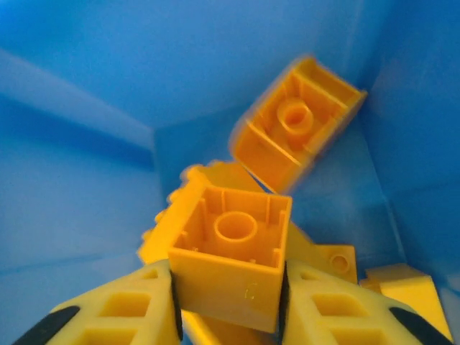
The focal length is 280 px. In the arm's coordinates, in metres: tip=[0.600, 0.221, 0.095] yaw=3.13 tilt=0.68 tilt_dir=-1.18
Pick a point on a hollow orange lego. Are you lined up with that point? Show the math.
Hollow orange lego: at (230, 262)
Going straight down, the gripper lands at: (234, 275)
Offset right in the picture ~ 0.007 m
Offset up in the picture ~ 0.008 m
Picture right, in the arm's axes = (cos(yaw), sin(yaw)) = (cos(3.13), sin(3.13)) = (-1.000, 0.012)
Picture up, in the arm's axes = (-sin(yaw), cos(yaw)) = (-0.012, -1.000)
Move = offset right * picture right + offset up * picture up = 0.007 * (-1.000, 0.012) + 0.008 * (-0.012, -1.000) = (-0.007, -0.008) m
Goal = tip + move = (0.600, 0.221) + (-0.007, -0.008) = (0.593, 0.213) m
Distance to move = sqrt((-0.007)**2 + (-0.008)**2) = 0.011 m
Lined up (within 0.02 m)? 0.011 < 0.02, so yes
